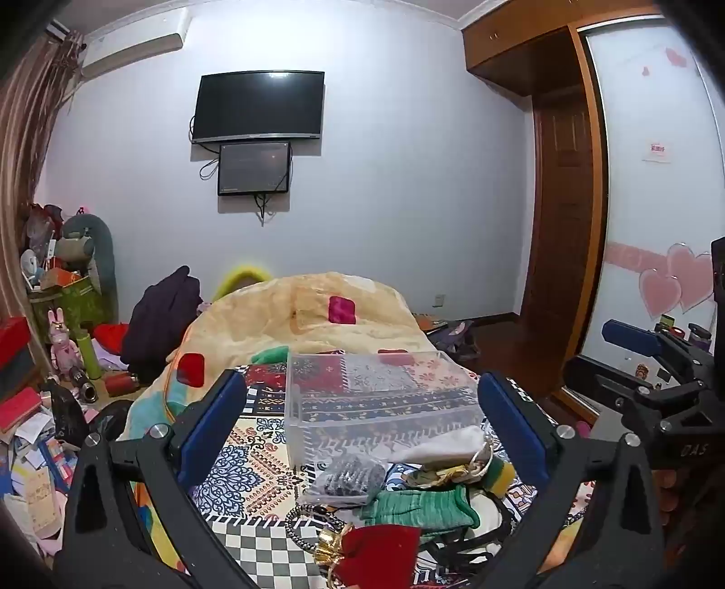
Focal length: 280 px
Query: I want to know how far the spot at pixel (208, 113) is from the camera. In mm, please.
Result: Somewhere near 1103 millimeters.
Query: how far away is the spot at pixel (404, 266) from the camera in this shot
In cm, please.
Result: Its depth is about 180.1 centimeters.
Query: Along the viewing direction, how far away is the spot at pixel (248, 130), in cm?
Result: Roughly 120.8 centimeters from the viewpoint.
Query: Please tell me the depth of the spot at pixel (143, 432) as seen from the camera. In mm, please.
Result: Roughly 385 millimeters.
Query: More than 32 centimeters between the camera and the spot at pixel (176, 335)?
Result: Yes
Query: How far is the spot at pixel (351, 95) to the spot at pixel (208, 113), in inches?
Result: It's about 33.1 inches.
